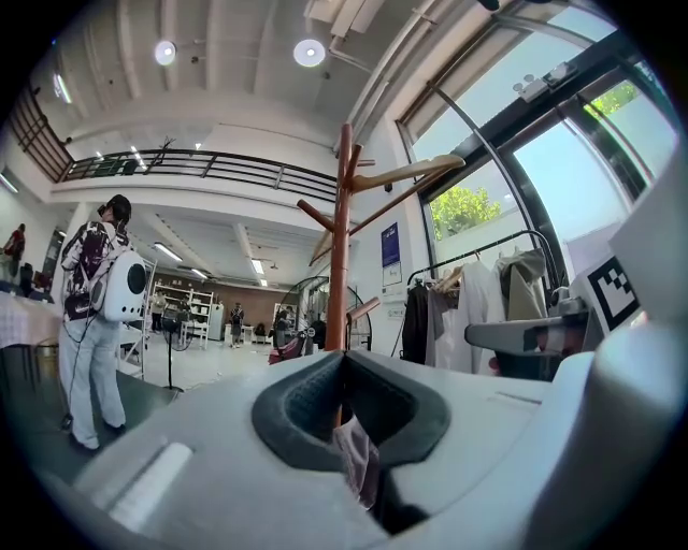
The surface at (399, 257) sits 157 centimeters from the camera.
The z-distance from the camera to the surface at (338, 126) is 282 centimeters.
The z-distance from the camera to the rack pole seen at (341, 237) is 29 centimeters.
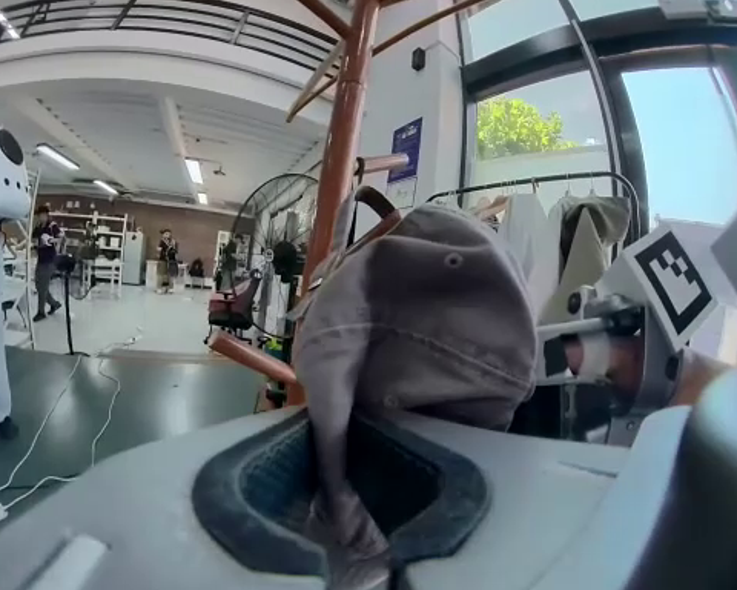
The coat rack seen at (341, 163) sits 20 centimeters from the camera.
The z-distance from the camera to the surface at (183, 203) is 444 centimeters.
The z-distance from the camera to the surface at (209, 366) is 189 centimeters.
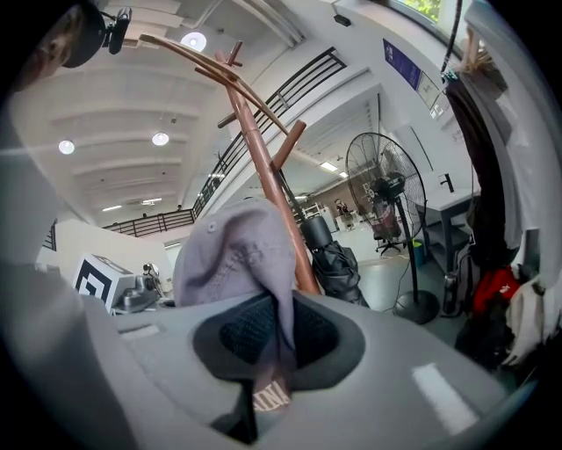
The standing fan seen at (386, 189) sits 73 centimeters from the camera.
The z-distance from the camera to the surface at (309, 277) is 20 centimeters.
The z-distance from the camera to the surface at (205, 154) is 421 centimeters.
